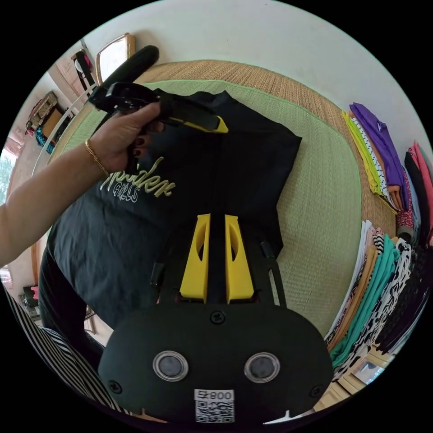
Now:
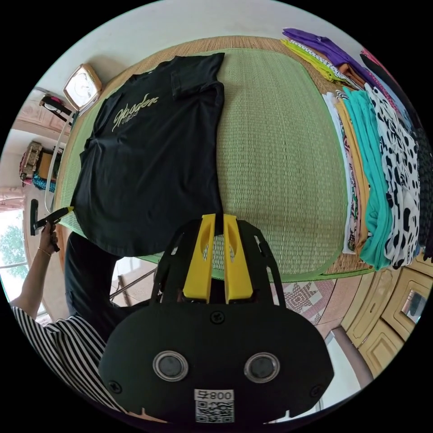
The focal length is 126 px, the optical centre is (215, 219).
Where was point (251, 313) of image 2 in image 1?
on the gripper
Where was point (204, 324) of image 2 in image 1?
on the gripper
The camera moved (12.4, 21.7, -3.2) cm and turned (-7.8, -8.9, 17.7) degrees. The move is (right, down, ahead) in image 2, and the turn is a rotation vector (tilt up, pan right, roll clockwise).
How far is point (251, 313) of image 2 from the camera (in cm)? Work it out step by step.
Match in image 1: it moves with the camera, so can't triangulate
Estimated depth ≈ 4.6 cm
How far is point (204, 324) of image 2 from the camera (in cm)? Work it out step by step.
Match in image 1: it moves with the camera, so can't triangulate
Estimated depth ≈ 4.2 cm
